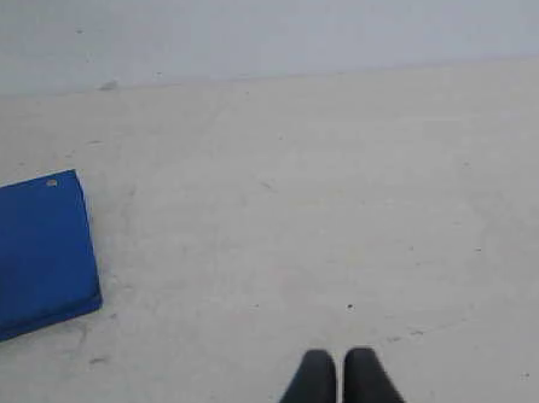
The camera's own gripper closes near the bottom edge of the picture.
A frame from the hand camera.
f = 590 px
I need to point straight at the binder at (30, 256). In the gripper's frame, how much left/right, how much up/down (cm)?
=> 20.9 cm left, then 8.7 cm down
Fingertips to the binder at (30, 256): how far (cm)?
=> 35.9 cm
